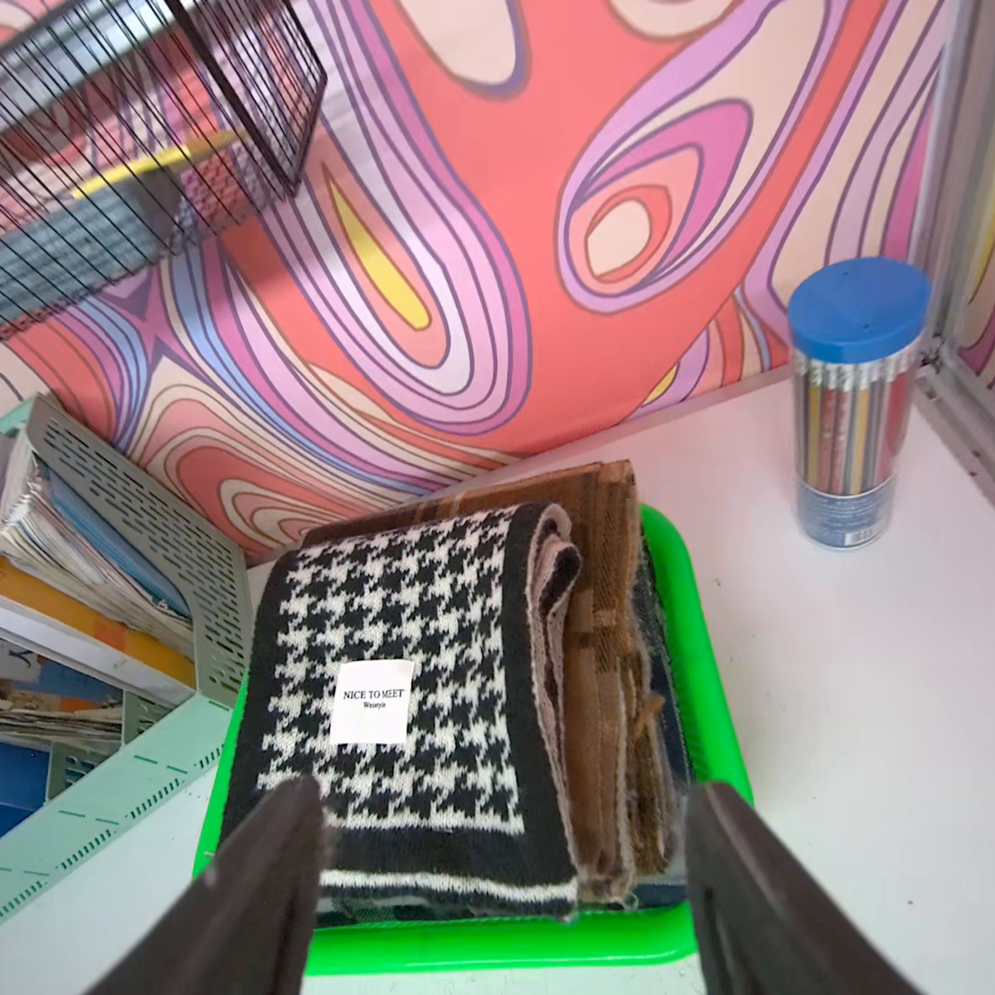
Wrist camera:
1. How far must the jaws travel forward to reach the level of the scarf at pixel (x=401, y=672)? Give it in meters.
About 0.17 meters.
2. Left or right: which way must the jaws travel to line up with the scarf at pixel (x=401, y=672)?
Left.
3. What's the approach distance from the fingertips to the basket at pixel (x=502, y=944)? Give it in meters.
About 0.10 meters.
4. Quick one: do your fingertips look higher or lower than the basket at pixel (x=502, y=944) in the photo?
Higher.
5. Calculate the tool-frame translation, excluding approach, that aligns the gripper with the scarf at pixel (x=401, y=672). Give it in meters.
Left by 0.07 meters, then down by 0.13 meters.
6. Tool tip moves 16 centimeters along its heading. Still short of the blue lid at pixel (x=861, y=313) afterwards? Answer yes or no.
Yes.
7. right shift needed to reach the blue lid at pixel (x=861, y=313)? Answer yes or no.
Yes.
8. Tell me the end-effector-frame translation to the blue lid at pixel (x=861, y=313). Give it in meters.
Right by 0.19 meters, then up by 0.04 meters, then forward by 0.26 meters.
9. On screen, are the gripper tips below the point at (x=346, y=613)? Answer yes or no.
Yes.
